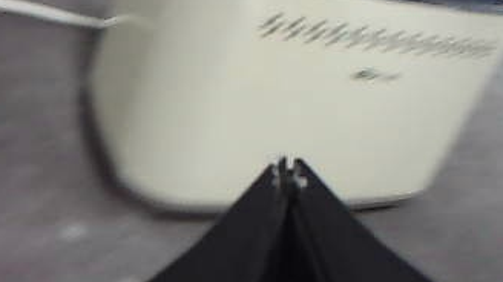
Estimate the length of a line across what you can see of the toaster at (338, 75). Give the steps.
Real size ≈ 24.5 cm
Endpoints: (108, 18), (471, 109)
Apparent size = √((471 − 108)² + (109 − 18)²) = 374 px
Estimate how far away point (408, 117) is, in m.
0.44
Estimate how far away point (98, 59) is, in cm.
46.0
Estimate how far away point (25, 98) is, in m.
0.47
